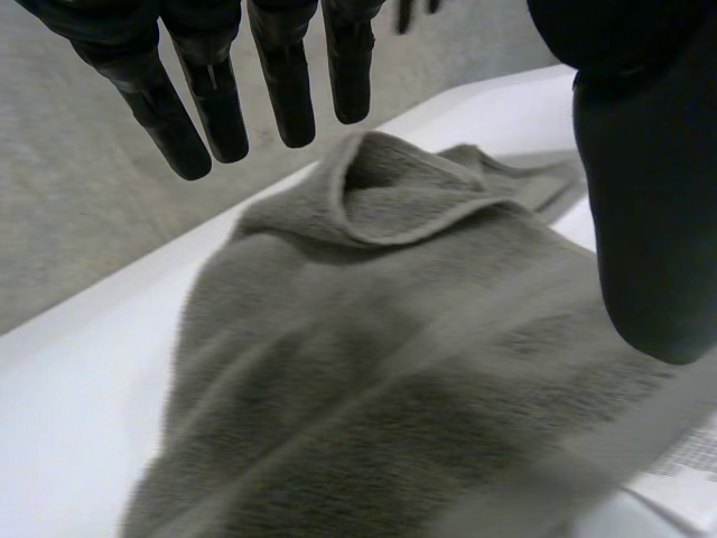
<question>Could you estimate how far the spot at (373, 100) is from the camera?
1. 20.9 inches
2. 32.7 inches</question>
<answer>2. 32.7 inches</answer>
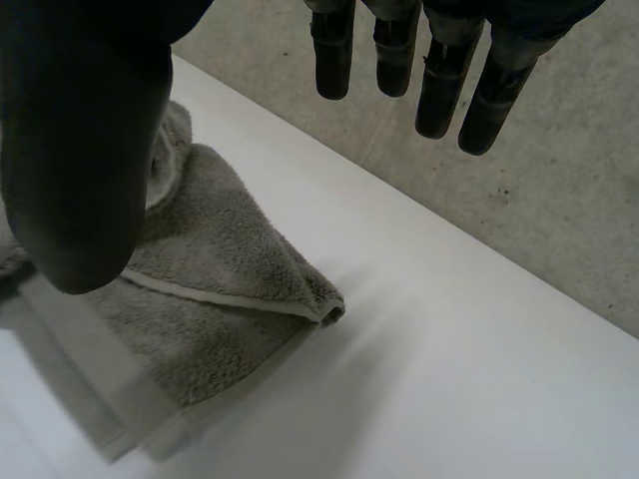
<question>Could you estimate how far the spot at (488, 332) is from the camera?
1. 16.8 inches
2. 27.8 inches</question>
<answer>1. 16.8 inches</answer>
